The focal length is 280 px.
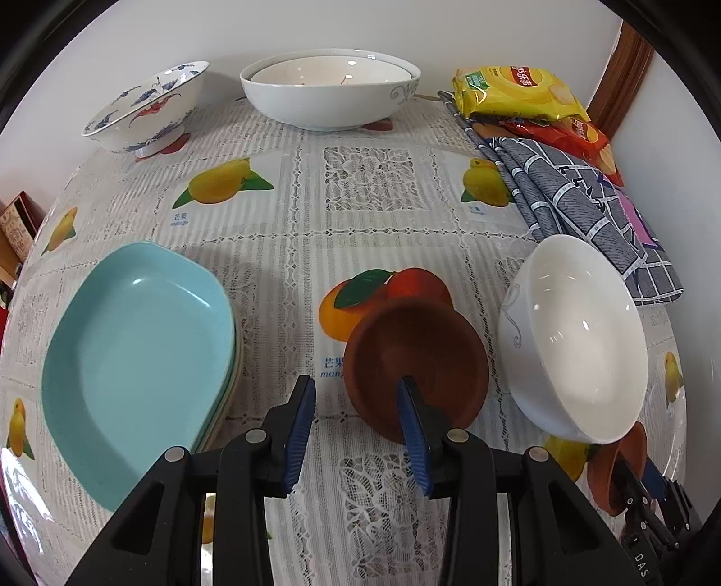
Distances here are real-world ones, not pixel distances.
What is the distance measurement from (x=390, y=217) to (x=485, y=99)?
235mm

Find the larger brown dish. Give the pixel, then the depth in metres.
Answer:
[406, 356], 0.139 metres

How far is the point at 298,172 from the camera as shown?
20.7cm

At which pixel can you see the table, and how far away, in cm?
(370, 217), 19.4 cm

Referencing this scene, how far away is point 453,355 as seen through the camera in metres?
0.135

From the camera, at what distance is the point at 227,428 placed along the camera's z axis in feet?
0.426

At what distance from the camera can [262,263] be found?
6.77 inches

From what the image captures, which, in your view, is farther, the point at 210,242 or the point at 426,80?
the point at 426,80

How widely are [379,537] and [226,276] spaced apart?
181mm

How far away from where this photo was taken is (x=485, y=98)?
0.765 feet

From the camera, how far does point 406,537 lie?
11.2 cm

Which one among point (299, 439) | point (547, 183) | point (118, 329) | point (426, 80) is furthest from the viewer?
point (426, 80)

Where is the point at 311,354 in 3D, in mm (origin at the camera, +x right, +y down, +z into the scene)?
(-25, 23, 151)

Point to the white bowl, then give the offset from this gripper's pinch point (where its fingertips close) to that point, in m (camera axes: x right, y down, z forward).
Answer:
[581,334], offset (0.162, -0.020, 0.019)

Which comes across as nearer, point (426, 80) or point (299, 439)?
point (299, 439)

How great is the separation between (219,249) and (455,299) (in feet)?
0.539

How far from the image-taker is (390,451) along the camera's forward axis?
133 millimetres

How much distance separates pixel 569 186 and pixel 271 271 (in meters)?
0.246

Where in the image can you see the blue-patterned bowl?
[144, 108]

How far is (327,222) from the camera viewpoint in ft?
0.621

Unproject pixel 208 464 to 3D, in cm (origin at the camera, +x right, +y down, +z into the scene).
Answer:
(-4.5, 4.6, 6.7)

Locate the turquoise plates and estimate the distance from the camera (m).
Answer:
[135, 356], 0.130 m
